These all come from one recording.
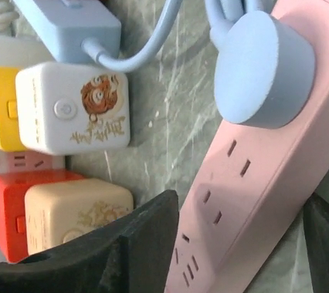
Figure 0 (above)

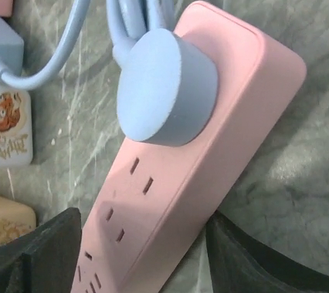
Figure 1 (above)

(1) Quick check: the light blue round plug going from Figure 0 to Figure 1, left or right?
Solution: left
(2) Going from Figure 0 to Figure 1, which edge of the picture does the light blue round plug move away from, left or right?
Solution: right
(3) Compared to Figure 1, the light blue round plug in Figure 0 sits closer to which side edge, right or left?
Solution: right
